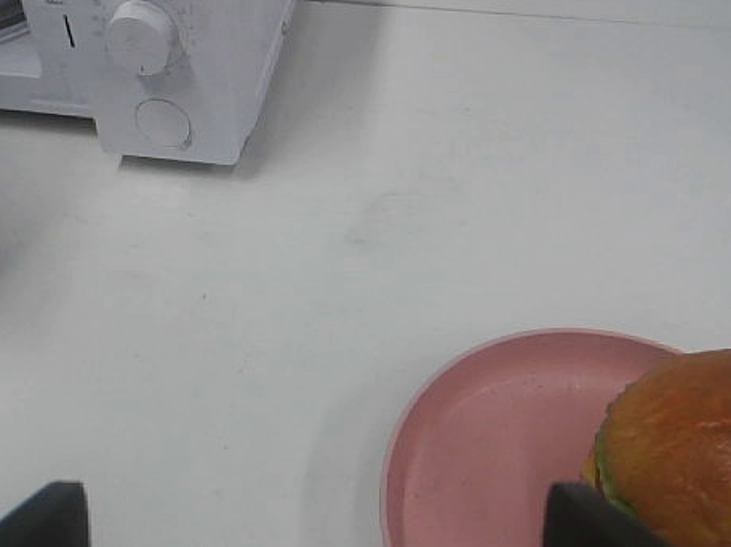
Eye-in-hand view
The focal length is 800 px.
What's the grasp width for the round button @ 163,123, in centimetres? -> 3.3 centimetres.
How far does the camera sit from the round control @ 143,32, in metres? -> 0.439 metres.
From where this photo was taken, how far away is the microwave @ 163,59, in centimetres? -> 45.2 centimetres.
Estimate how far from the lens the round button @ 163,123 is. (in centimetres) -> 50.4 centimetres.
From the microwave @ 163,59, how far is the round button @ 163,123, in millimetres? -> 58 millimetres.
